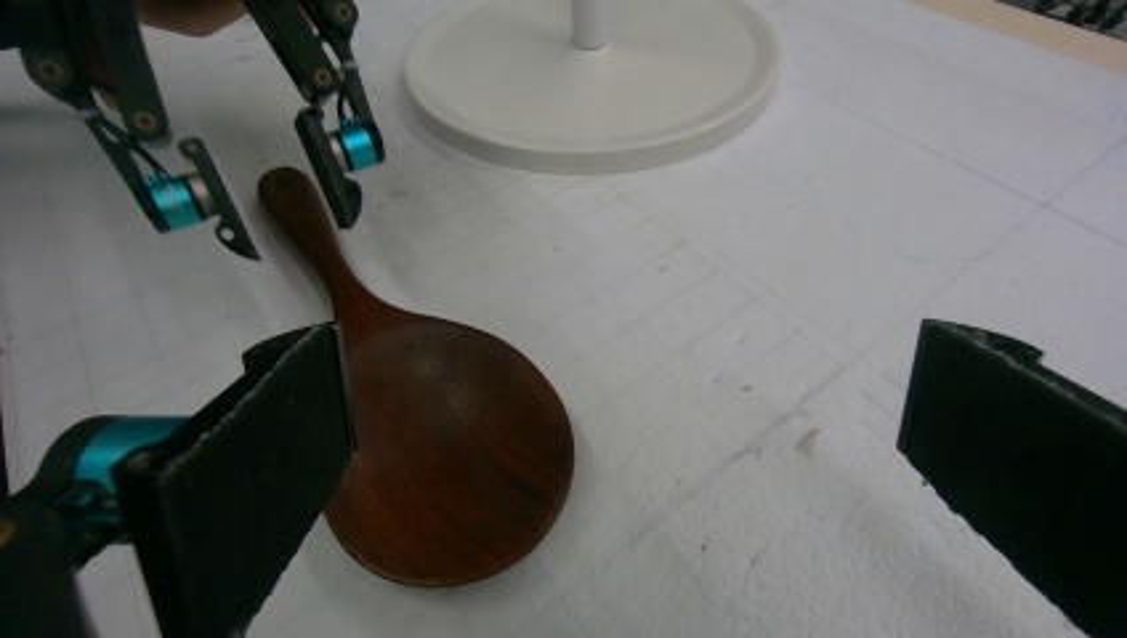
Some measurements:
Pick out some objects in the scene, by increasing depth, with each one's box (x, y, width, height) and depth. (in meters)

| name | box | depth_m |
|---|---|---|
| brown wooden spoon | [258, 167, 316, 420] | 0.166 |
| white round stand | [407, 0, 372, 175] | 0.300 |

